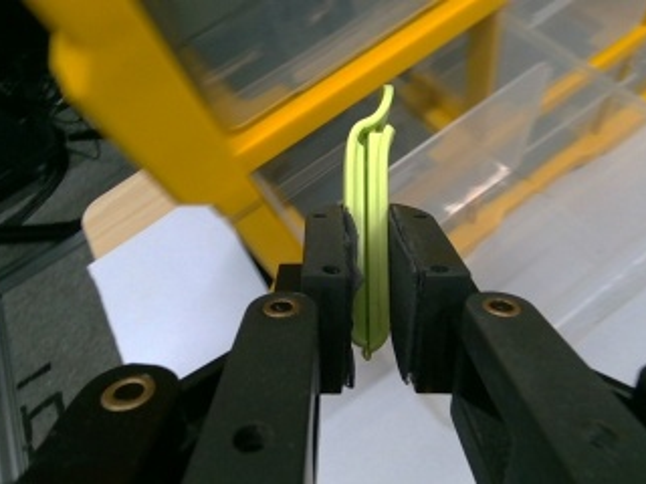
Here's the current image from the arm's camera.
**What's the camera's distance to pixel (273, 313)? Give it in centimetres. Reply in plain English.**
I'd say 7.4 cm.

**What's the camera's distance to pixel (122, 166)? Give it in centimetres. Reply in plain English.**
I'd say 142.3 cm.

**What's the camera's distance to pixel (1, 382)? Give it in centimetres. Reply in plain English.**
I'd say 113.3 cm.

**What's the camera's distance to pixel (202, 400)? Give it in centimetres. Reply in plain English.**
I'd say 6.9 cm.

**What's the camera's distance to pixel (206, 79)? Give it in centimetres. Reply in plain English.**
I'd say 13.0 cm.

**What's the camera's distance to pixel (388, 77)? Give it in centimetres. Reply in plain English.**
I'd say 15.8 cm.

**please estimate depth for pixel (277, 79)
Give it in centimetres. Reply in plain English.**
It's roughly 14.1 cm from the lens.

